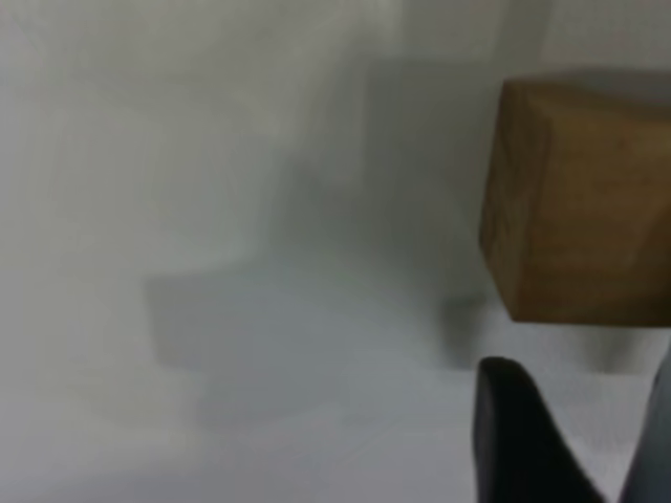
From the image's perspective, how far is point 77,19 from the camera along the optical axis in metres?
0.11

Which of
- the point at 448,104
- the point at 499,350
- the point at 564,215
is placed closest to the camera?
the point at 564,215

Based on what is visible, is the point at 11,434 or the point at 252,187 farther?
the point at 11,434

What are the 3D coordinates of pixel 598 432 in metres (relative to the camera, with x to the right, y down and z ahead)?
(0.060, 0.041, 0.152)

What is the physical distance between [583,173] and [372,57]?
0.04 metres

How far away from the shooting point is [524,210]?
101 millimetres

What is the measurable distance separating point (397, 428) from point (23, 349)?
0.09 metres

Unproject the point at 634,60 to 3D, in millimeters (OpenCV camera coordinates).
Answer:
(51, -35, 114)

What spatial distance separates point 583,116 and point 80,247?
0.320 ft

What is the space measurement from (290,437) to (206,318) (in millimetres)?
37

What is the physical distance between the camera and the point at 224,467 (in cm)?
15.8

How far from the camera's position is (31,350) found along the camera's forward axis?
143 millimetres

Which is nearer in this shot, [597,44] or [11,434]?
[597,44]

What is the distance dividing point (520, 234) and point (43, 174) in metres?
0.09

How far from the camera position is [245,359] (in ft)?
0.47

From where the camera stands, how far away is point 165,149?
12.2cm

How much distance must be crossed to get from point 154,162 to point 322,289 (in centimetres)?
4.2

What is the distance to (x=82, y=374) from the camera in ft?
0.48

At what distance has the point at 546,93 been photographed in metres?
0.11

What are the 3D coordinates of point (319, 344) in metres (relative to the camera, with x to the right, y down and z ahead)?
(-0.005, 0.019, 0.142)

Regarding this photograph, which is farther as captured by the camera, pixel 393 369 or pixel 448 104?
pixel 393 369

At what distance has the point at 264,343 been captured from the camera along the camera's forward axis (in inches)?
5.57

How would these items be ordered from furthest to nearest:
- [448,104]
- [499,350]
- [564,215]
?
[499,350] → [448,104] → [564,215]
